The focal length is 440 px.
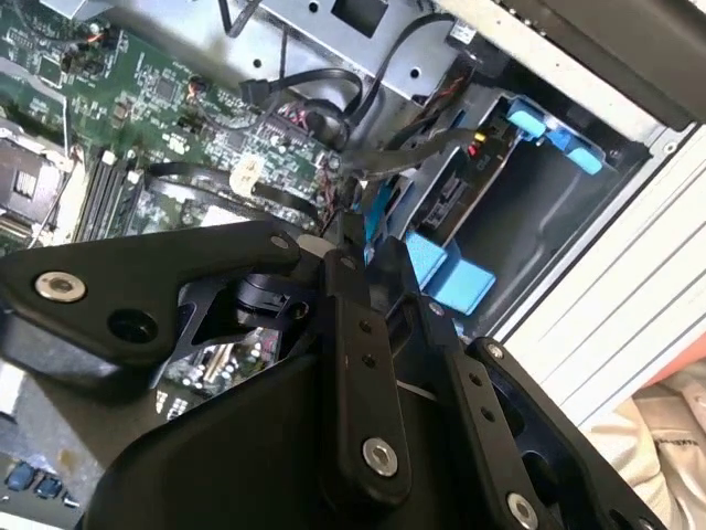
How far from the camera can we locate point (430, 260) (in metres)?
0.218

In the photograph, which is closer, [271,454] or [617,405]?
[271,454]

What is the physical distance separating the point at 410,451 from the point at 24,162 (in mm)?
380

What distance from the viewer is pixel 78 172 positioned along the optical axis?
0.334 meters

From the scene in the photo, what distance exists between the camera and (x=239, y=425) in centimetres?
6.6

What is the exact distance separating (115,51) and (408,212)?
239mm

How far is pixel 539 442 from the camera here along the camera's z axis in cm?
9.5

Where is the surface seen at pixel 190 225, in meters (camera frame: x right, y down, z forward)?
(-0.131, -0.031, 0.354)

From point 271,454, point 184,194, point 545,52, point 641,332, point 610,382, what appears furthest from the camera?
point 610,382

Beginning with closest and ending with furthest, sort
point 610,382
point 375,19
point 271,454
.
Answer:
point 271,454
point 375,19
point 610,382

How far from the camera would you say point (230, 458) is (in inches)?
2.40

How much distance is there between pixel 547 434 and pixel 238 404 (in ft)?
0.218

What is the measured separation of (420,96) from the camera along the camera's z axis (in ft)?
0.781

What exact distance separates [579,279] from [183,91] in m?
0.368

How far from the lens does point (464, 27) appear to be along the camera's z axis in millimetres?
187

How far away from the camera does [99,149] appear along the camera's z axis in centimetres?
31.4

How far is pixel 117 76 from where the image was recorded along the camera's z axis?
306mm

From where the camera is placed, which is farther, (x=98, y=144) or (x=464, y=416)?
(x=98, y=144)

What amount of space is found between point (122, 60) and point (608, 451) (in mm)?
650

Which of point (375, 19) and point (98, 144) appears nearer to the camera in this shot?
point (375, 19)

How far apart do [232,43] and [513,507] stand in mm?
327

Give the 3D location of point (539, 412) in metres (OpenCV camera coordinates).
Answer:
(0.042, 0.033, 0.097)

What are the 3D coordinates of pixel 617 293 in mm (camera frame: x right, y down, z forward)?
(248, 27, 405)
